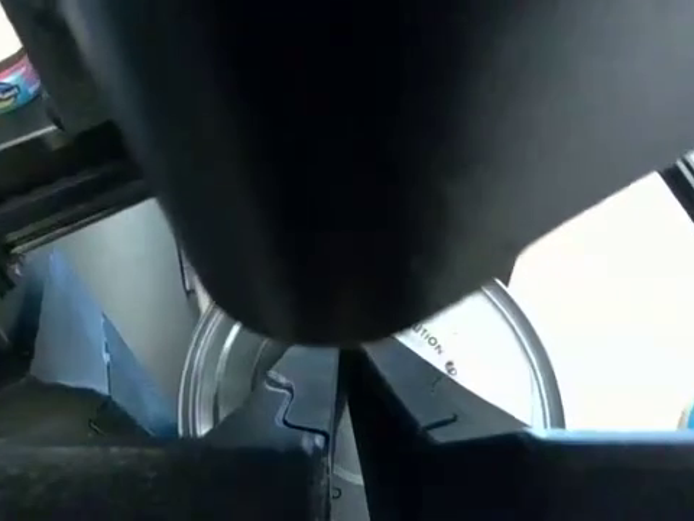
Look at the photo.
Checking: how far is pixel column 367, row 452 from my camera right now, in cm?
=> 8.4 centimeters
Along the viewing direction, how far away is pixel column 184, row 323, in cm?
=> 26.8 centimeters
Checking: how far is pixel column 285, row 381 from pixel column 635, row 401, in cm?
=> 32.0 centimeters
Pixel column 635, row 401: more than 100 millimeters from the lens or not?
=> yes
